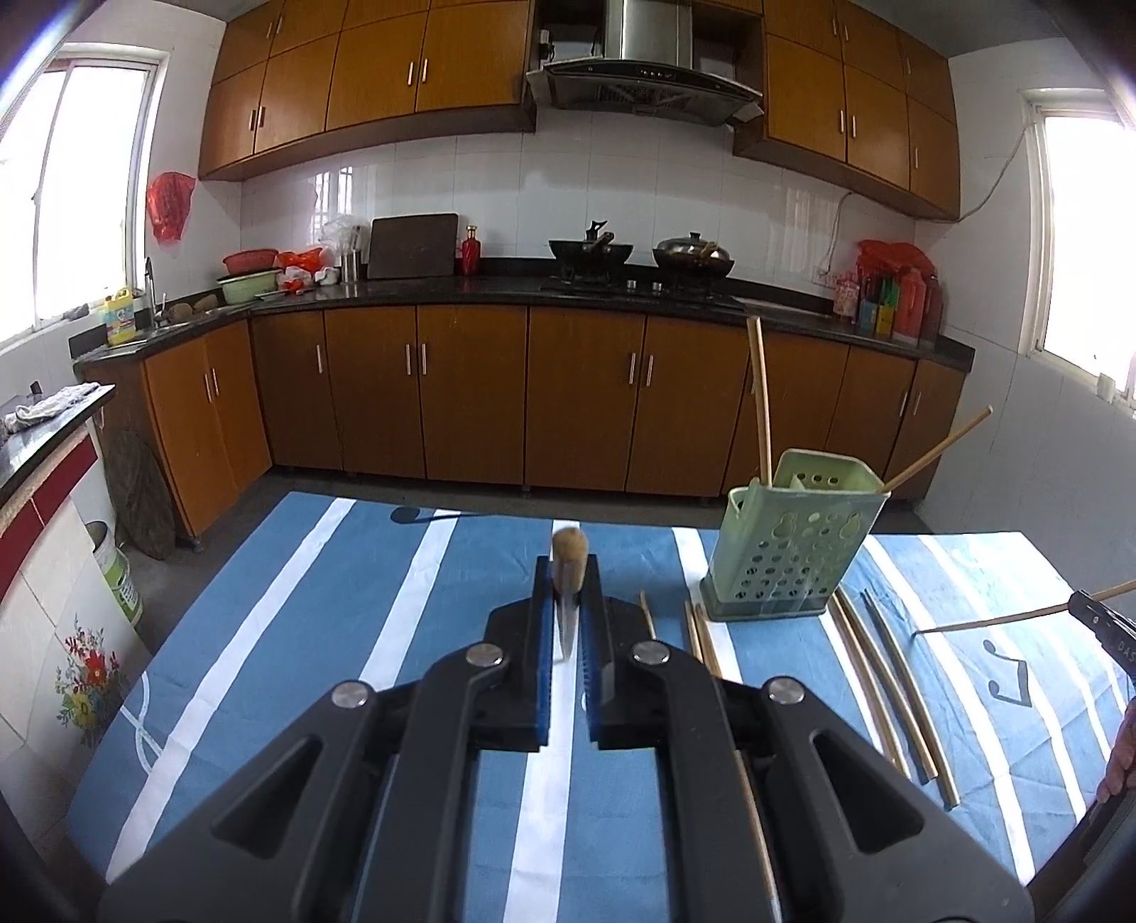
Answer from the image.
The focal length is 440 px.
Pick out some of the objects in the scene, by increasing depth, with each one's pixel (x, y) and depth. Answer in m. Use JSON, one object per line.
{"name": "green plastic utensil holder", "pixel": [782, 549], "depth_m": 0.315}
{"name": "black wok", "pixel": [597, 254], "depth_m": 1.382}
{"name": "black wok", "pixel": [691, 257], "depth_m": 1.405}
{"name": "red bottle", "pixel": [908, 319], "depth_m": 1.421}
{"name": "red plastic bag", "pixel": [875, 256], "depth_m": 1.506}
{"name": "red plastic bag", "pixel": [310, 260], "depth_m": 1.647}
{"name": "red bottle", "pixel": [471, 246], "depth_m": 1.668}
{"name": "dark cutting board", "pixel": [417, 246], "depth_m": 1.673}

